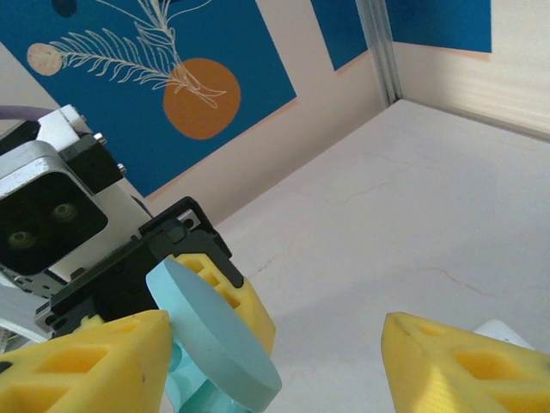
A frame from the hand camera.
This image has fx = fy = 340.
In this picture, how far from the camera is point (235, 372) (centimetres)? 9.3 cm.
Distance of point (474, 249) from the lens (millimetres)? 475 mm.
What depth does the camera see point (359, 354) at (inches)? 17.4 in.
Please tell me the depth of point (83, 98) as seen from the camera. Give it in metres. 0.608 m.
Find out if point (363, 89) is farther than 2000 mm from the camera No.
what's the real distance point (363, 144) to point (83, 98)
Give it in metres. 0.571 m.
